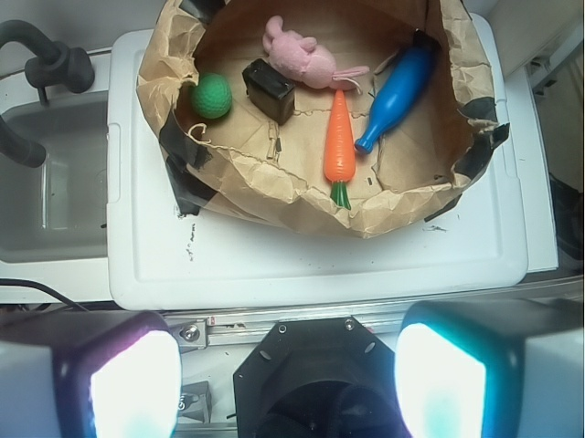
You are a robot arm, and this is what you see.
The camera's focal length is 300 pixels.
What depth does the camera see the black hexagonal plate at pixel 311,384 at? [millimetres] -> Maybe 192 millimetres.
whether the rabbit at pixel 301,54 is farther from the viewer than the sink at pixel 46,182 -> no
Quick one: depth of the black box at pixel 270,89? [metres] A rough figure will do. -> About 0.25 metres.
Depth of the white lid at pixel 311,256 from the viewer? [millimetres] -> About 287 millimetres from the camera.
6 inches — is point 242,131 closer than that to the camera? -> no
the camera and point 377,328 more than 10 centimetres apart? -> yes
